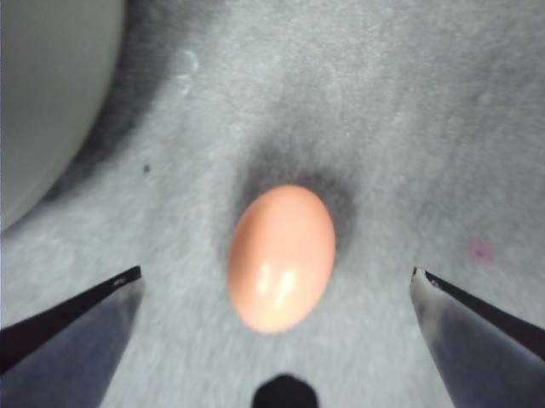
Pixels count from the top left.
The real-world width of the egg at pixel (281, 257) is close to 4 cm.
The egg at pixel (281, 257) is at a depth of 15 cm.
